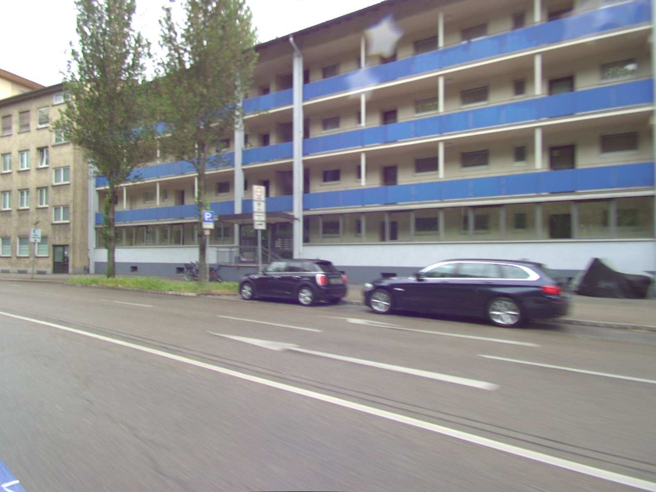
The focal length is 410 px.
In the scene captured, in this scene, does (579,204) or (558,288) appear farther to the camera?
(579,204)

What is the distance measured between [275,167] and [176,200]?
883 centimetres

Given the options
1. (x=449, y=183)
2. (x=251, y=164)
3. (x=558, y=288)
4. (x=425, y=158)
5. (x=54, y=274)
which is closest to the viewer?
(x=558, y=288)

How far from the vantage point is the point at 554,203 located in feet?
53.0

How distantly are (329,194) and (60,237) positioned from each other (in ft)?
67.7

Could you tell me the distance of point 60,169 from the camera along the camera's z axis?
2770 centimetres

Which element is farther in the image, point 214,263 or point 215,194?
point 215,194

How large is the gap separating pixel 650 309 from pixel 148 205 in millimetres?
26861

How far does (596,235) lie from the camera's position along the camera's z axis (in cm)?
1553

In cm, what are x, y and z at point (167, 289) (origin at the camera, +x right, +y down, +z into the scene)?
(-668, 174, 1657)

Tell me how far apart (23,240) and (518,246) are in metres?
32.9

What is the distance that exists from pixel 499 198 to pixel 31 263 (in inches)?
1226

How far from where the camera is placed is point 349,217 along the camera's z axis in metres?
20.2

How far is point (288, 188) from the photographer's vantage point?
23530 millimetres

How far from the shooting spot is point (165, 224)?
24.7 metres

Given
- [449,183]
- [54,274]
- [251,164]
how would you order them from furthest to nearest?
[54,274] → [251,164] → [449,183]

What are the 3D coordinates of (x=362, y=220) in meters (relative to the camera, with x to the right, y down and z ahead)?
(1.51, -1.11, 18.47)

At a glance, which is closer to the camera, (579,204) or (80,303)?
(80,303)

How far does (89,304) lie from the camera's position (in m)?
12.3

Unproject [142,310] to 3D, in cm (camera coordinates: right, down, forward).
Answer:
(-498, 169, 1065)

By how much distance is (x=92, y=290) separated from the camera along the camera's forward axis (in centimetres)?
1826

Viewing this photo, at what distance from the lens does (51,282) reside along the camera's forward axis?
76.3 feet

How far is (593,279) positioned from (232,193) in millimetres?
17881
